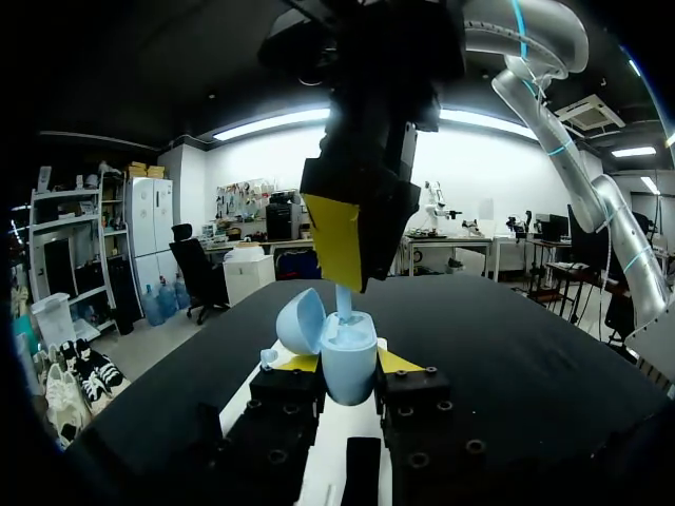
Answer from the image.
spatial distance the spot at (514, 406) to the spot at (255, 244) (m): 2.64
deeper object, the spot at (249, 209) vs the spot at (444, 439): spot at (249, 209)
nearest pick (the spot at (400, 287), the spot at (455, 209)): spot at (400, 287)
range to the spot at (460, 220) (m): 2.80
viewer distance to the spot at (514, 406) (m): 0.15
